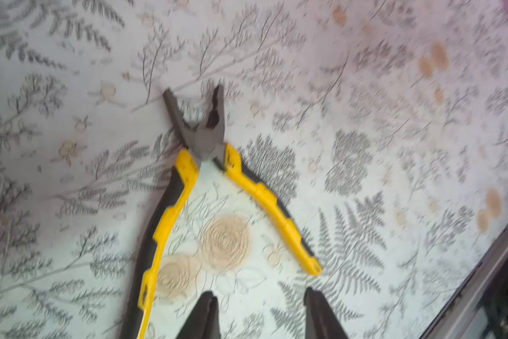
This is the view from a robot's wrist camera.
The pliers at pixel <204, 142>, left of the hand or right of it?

Left

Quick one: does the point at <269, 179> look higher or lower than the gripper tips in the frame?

Higher

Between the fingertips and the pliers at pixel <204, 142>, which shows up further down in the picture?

The fingertips

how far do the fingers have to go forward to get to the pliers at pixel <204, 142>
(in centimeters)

10 centimeters

